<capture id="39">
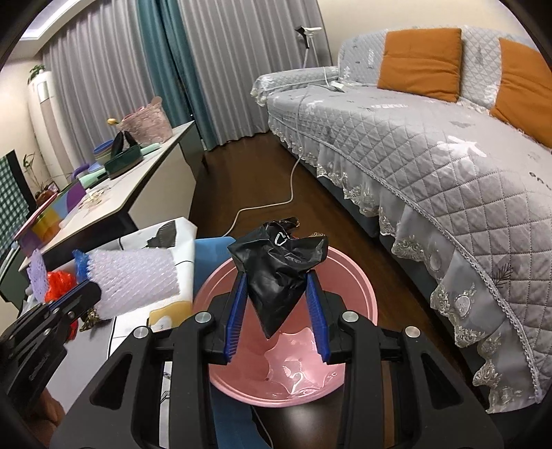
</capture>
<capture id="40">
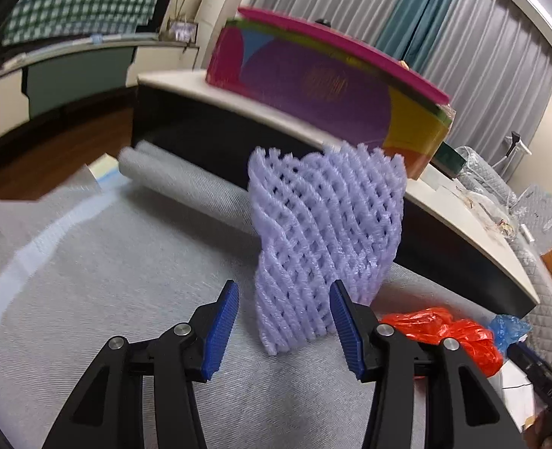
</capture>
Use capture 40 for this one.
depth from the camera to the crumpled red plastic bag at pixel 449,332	12.6 centimetres.
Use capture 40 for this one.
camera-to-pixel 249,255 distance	18.9 centimetres.
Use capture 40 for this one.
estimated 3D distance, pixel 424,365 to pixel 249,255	15.2 centimetres.
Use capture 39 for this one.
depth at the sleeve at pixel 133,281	14.9 centimetres.
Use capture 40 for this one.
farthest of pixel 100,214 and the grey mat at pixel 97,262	Pixel 100,214.
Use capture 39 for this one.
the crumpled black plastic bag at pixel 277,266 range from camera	11.4 centimetres.
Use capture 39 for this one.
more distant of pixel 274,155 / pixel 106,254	Pixel 274,155.
